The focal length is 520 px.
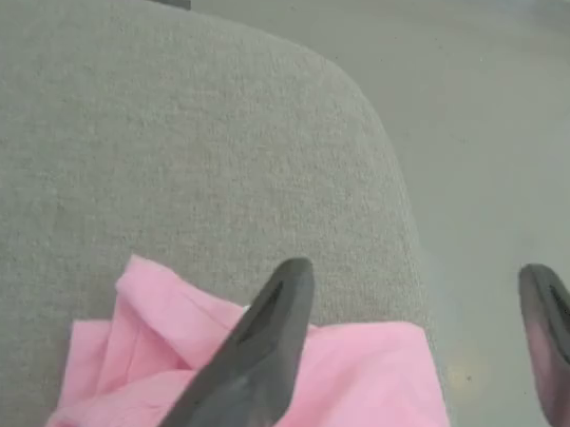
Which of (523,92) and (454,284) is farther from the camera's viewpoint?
(523,92)

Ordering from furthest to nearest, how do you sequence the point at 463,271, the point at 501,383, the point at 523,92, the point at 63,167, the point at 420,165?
the point at 523,92, the point at 420,165, the point at 463,271, the point at 501,383, the point at 63,167

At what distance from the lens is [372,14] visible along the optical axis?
85.5 centimetres

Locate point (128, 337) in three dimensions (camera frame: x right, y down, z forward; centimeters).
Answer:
(-5.6, 4.6, 20.6)

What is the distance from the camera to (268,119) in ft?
0.978

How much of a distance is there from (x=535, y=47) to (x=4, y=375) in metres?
1.022

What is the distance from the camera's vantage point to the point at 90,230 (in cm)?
23.6

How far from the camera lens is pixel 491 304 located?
64.8 centimetres

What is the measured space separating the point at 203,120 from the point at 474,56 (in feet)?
2.424

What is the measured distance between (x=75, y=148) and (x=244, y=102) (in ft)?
0.291

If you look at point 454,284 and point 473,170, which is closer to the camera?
point 454,284

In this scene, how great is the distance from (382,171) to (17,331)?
19.1cm

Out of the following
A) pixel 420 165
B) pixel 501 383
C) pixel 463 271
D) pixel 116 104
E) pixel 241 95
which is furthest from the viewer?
pixel 420 165

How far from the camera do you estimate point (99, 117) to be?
0.872 ft

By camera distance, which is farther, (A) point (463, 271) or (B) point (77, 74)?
(A) point (463, 271)

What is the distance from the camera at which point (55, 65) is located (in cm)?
27.6

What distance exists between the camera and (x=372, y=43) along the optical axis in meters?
0.818

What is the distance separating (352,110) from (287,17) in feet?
1.713

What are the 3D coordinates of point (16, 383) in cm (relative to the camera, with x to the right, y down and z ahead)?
(-9.1, 5.9, 20.0)

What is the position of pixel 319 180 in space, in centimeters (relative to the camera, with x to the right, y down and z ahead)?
(1.9, -1.7, 28.5)

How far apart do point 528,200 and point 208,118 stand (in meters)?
0.629

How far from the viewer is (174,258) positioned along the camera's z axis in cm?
24.0

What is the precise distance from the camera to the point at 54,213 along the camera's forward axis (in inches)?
9.27
